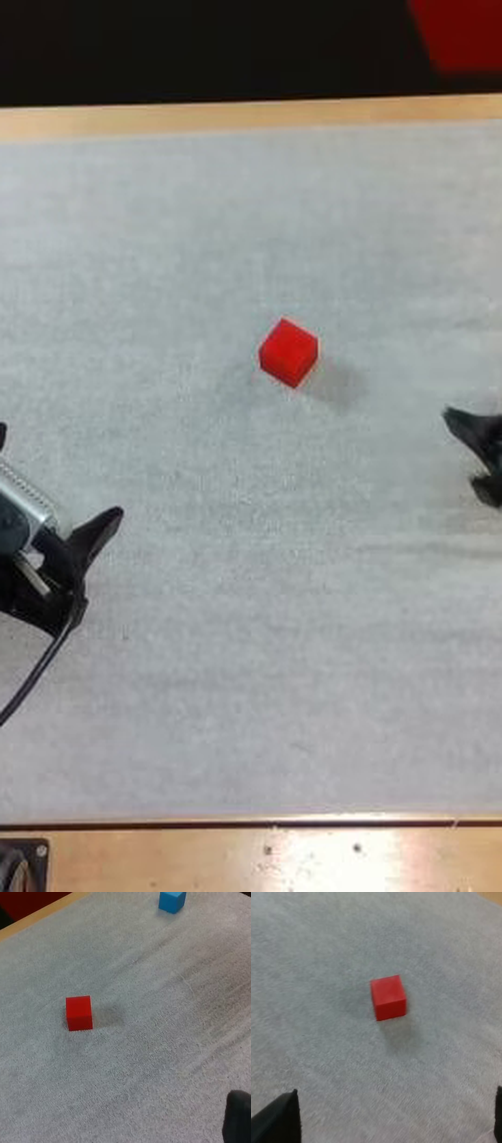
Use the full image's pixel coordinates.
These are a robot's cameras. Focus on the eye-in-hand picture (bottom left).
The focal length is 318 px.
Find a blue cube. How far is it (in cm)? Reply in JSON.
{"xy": [172, 901], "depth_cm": 61.8}
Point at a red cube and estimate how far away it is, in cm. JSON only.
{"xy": [79, 1013], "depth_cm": 46.5}
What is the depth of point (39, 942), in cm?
61.9
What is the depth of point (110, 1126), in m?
0.407
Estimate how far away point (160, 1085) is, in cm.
43.2
